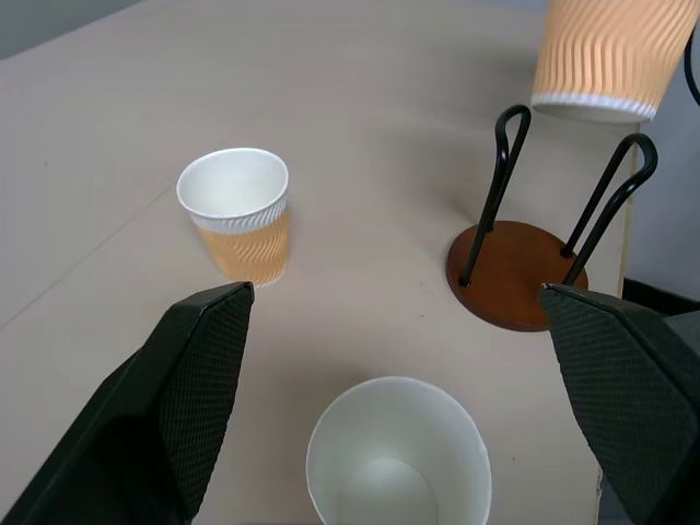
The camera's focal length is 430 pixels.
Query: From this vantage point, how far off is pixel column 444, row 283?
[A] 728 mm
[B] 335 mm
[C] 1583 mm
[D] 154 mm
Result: [B]
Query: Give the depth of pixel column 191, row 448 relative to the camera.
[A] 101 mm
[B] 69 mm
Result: [B]
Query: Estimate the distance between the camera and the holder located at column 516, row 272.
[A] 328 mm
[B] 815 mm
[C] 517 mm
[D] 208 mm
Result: [A]
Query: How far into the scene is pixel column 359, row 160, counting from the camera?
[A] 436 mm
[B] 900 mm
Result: [A]
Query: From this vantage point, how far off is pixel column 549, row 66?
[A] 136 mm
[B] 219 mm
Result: [B]
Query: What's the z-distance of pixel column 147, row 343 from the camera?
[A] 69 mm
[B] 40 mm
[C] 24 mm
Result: [A]
